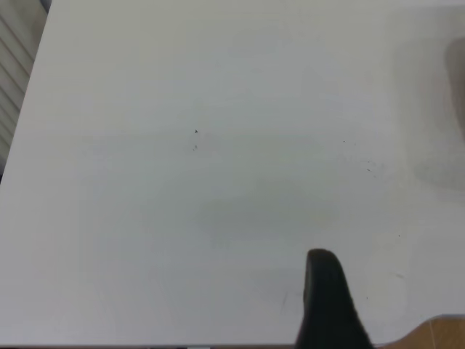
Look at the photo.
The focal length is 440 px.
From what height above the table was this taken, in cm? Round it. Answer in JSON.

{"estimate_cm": 42}

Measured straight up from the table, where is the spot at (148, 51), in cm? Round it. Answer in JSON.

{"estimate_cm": 0}

